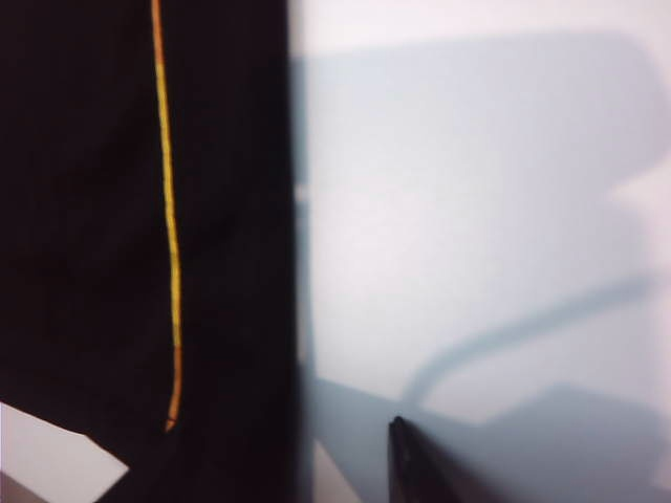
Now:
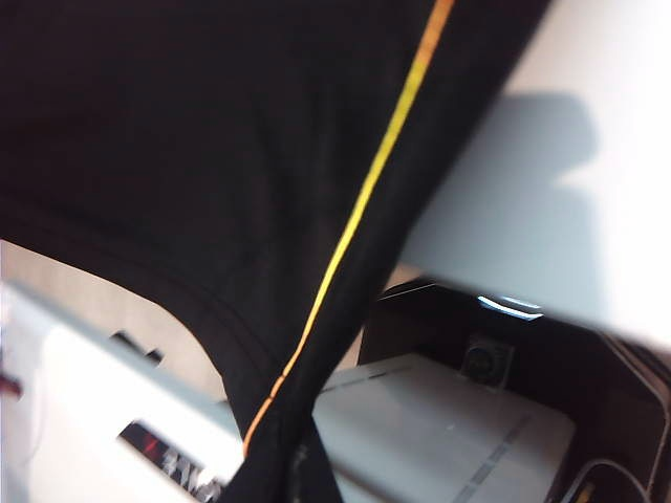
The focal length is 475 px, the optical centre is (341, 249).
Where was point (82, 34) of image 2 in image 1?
out of view
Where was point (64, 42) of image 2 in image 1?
out of view
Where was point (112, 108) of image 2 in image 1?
out of view
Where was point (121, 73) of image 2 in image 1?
out of view
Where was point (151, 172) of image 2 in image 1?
out of view
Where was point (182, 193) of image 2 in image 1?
out of view
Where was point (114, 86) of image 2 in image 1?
out of view
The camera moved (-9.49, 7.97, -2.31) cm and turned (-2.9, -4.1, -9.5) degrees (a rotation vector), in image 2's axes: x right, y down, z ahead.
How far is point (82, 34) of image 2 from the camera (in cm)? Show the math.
Same point in image 1: out of view, so can't triangulate
Estimated depth ≈ 30.8 cm
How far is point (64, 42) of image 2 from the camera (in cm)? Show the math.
Same point in image 1: out of view, so can't triangulate
Estimated depth ≈ 31.3 cm
